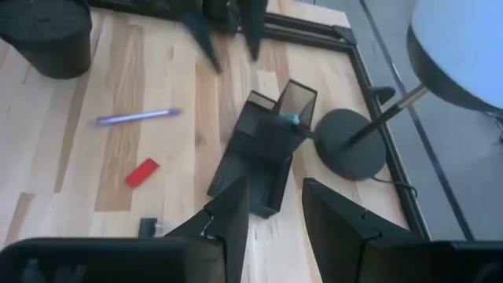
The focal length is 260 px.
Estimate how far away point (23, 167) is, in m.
0.340
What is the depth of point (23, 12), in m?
0.347
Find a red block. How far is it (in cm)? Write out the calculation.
Pixel: (149, 166)
Opposite edges: (129, 185), (153, 161)
Apparent span = √((153 - 129)² + (185 - 161)²) = 34 px
Real span ≈ 4.9 cm
Depth = focal length · real span / apparent span = 260 · 4.9 / 34 = 37.5 cm
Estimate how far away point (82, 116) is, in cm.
39.4
